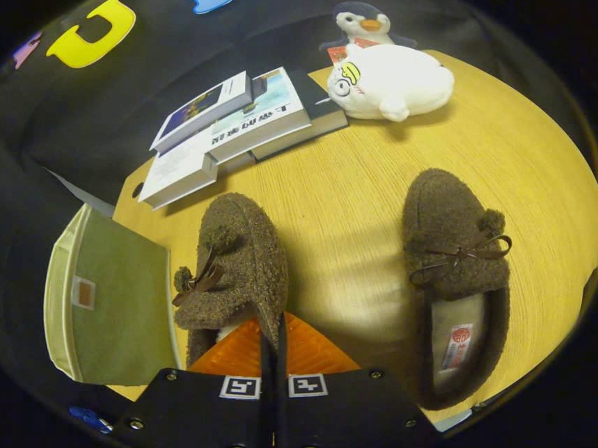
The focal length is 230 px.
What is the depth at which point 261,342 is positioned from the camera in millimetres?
101

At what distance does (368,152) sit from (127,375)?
17.41 inches

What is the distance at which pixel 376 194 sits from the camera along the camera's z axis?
0.825 feet

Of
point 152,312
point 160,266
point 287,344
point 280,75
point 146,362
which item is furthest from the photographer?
point 280,75

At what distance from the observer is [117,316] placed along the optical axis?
185 millimetres

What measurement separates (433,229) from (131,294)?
1.111ft

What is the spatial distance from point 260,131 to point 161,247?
259mm

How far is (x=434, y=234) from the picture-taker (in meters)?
0.150

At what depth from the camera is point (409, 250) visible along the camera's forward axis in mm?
165

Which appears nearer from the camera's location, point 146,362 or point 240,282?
point 240,282

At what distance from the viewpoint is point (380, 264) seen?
0.699ft

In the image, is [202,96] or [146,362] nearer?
[146,362]

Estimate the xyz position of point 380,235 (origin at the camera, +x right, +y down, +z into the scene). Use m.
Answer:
(0.085, 0.013, 0.228)

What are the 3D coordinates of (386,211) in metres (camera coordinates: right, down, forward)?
(0.096, -0.015, 0.237)

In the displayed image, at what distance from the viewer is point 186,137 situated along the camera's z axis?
36.8 centimetres

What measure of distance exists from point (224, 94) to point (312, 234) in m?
0.343

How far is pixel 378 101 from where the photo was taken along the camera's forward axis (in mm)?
247

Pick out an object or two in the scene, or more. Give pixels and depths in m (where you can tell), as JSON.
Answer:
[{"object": "penguin plush", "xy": [361, 23]}, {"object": "white plush toy", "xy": [389, 83], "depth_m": 0.225}, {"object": "round wooden table", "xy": [379, 177], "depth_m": 0.261}]
